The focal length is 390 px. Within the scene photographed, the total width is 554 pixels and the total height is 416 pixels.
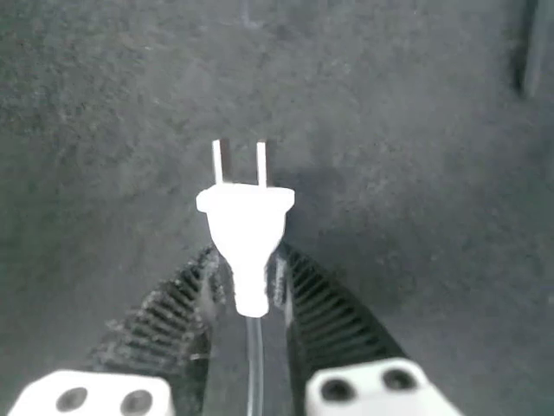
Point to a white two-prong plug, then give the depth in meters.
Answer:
(246, 222), 0.110 meters

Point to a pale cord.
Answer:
(250, 364)

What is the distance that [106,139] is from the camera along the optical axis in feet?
0.42

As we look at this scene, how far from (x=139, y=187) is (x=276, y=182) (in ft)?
0.15

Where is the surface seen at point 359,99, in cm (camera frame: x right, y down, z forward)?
(2.7, -3.2, 12.1)

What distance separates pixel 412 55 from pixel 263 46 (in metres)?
0.04

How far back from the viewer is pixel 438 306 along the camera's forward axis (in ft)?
0.47

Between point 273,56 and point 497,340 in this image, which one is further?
point 497,340

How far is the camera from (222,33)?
11.6 centimetres

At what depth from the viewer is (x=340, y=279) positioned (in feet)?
0.46

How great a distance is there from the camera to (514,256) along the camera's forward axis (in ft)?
0.45

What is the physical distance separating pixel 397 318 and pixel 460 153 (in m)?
0.06

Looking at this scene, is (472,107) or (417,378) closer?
(417,378)

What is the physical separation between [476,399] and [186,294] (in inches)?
5.16

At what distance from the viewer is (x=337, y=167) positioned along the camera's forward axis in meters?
0.13

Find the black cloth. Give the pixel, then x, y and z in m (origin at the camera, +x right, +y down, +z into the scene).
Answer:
[415,129], at (0.045, -0.023, 0.124)

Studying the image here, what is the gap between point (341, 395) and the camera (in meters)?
0.07

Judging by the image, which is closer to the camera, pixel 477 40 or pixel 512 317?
pixel 477 40

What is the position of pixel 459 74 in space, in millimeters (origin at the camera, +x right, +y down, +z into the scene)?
(56, -38, 118)

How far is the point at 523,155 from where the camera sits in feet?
0.41
